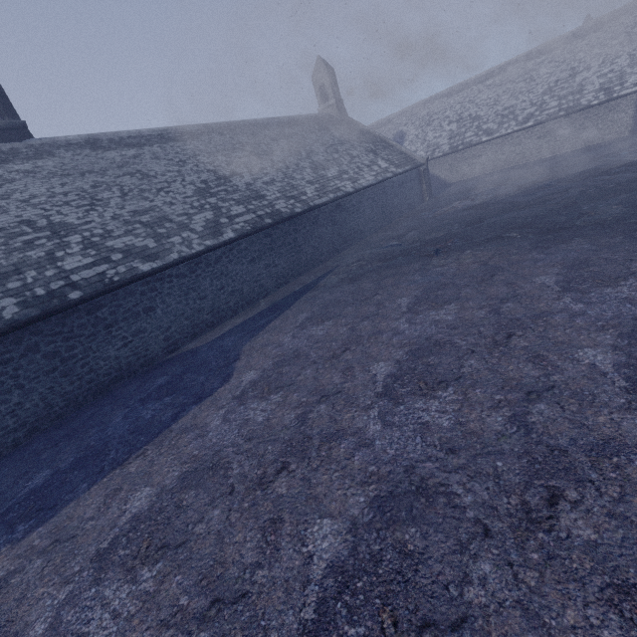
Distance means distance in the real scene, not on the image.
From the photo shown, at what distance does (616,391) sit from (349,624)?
4.22m

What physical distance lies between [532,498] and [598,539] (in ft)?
1.82

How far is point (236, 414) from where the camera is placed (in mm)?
6477

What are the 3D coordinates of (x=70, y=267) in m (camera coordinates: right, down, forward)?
(-7.60, -1.57, 9.74)

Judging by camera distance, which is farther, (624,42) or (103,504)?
(624,42)

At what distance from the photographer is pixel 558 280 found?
731cm

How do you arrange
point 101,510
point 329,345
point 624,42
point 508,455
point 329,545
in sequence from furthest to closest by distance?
point 624,42 → point 329,345 → point 101,510 → point 508,455 → point 329,545

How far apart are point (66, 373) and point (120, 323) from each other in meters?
1.96

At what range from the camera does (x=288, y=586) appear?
3.28m

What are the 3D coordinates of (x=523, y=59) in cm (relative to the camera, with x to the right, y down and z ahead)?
(1940, -2459, 3020)

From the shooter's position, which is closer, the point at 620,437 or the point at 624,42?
the point at 620,437

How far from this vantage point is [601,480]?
128 inches

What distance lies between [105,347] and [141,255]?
3295mm

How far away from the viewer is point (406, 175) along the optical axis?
24.0m

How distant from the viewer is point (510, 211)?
1449 cm

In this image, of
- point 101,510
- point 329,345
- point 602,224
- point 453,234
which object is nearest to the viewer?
point 101,510

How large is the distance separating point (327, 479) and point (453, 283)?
22.4 ft

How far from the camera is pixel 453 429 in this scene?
4.42m

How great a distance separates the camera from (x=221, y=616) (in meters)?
3.22

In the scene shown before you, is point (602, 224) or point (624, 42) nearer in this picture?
point (602, 224)

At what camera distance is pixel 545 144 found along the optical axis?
27.4 metres

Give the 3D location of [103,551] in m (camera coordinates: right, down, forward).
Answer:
(-2.99, 3.23, 4.41)

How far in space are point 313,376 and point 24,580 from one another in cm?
522
